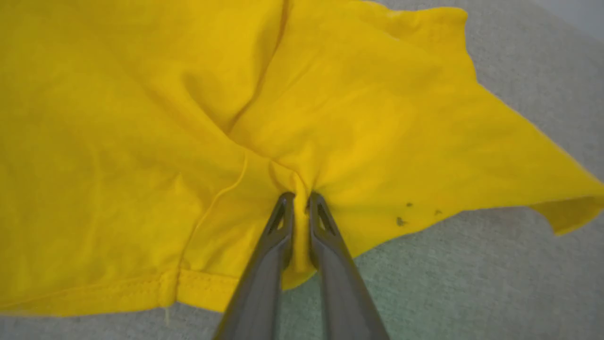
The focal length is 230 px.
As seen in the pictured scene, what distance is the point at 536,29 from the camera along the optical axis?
136 millimetres

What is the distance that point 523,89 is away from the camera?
12.2cm

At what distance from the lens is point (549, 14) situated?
14.3cm

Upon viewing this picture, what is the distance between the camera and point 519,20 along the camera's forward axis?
0.135m

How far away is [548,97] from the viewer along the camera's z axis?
0.403ft

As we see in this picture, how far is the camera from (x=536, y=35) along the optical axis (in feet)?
0.440

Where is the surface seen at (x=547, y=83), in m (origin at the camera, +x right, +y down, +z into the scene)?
(0.141, -0.048, 0.125)

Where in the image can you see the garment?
(188, 118)

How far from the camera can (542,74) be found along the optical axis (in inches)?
4.98

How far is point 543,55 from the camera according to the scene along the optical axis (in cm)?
13.0
